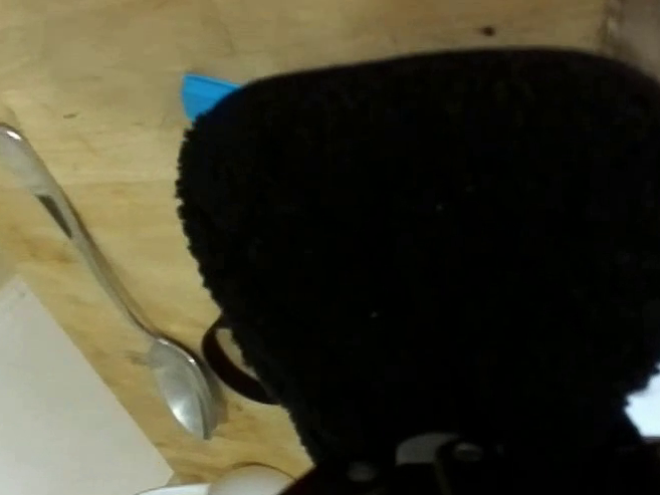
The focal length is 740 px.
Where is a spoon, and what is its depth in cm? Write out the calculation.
Location: (93, 262)
Edge pixels: (5, 123), (213, 429)
Apparent span = sqrt((213 - 5)^2 + (429 - 123)^2) = 370 px
Physical span ≈ 19.1 cm
Depth = focal length * physical span / apparent span = 740 * 19.1 / 370 = 38.2 cm
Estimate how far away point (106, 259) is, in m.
0.381
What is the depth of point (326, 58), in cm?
24.4
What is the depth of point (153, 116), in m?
0.295
